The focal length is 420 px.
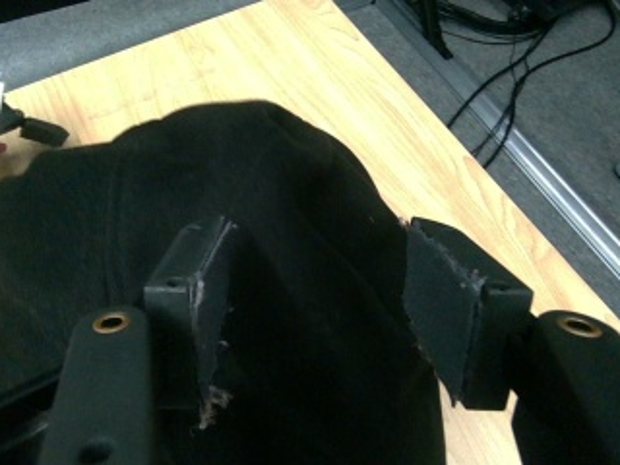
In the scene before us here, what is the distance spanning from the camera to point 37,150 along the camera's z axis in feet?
1.366

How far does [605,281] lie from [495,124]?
0.524 meters

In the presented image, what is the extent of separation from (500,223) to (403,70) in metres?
1.089

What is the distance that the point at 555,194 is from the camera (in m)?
1.229

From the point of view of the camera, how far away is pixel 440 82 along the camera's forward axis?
1.374 metres

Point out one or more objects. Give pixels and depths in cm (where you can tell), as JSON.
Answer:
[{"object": "grey floor rail", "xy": [580, 212], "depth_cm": 121.2}, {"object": "hat", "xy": [155, 183]}]

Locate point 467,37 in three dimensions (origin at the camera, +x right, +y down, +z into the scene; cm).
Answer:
(53.3, -66.2, 147.1)

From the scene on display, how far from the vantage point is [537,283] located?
0.408 meters

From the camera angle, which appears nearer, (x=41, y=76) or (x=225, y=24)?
(x=225, y=24)

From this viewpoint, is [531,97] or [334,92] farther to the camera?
[531,97]

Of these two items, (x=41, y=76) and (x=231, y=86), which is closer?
(x=231, y=86)

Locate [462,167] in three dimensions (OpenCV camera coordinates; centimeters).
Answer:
(15.8, -6.8, 45.5)

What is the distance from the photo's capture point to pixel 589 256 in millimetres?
1160

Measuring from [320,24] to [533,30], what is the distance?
131.4 cm

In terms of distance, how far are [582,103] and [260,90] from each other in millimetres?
1305

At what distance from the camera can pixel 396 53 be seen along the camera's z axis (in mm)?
1415

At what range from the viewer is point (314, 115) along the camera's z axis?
0.468m

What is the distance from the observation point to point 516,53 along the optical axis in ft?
4.785
